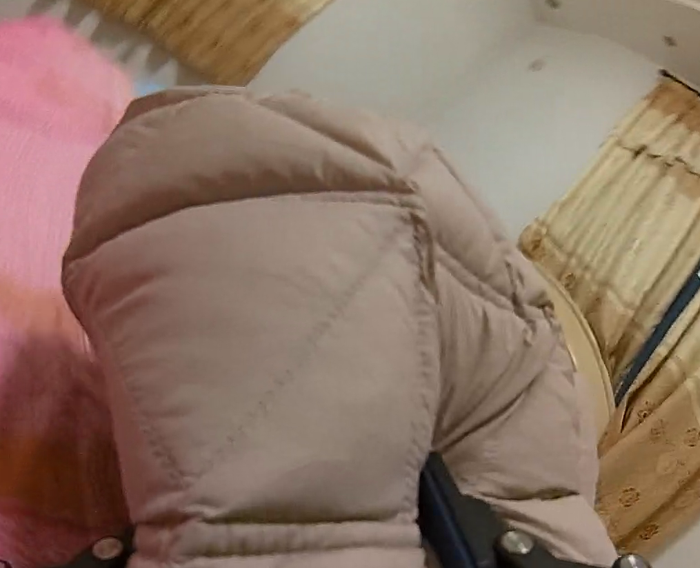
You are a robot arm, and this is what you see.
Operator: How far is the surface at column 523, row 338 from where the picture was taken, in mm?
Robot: 121 millimetres
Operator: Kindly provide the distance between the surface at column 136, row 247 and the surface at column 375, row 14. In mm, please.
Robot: 2417 millimetres
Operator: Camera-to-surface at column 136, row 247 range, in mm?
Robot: 87 millimetres
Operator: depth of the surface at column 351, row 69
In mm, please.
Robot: 2156 millimetres
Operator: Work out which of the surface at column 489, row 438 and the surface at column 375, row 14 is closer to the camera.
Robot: the surface at column 489, row 438
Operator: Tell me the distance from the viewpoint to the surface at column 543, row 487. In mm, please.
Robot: 98 millimetres
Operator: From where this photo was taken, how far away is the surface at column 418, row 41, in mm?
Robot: 2159 millimetres
